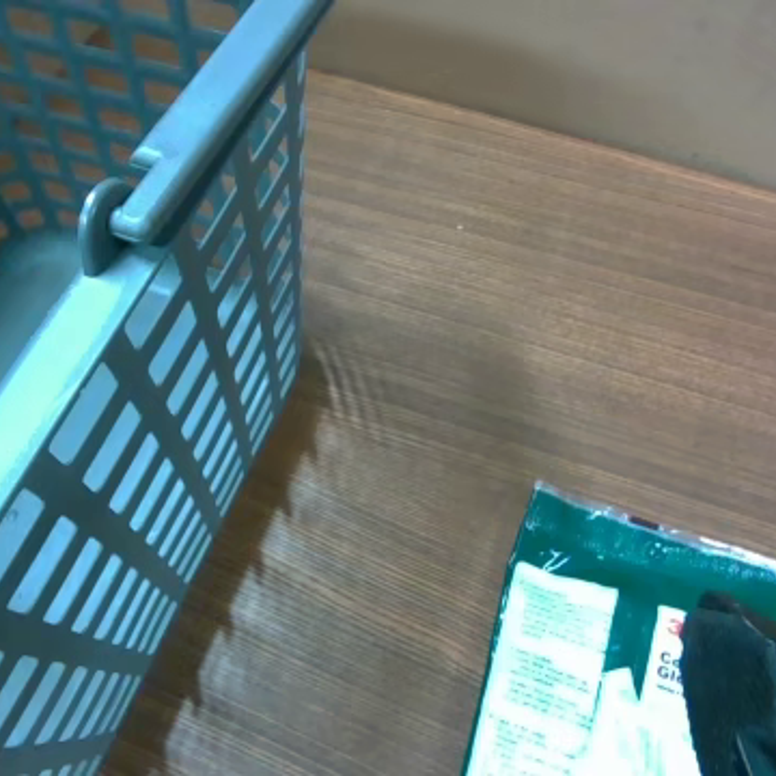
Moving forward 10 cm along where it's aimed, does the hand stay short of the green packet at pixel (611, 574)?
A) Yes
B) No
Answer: A) Yes
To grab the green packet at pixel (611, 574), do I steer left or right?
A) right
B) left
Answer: A) right
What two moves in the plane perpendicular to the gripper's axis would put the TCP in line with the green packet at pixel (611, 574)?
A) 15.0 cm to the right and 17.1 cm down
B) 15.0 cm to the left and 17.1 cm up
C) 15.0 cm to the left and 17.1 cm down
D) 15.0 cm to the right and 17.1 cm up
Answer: A) 15.0 cm to the right and 17.1 cm down
